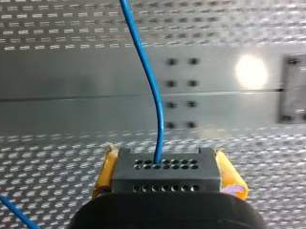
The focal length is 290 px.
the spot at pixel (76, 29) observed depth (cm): 39.1
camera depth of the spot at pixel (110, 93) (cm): 40.8
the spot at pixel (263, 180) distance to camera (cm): 43.8
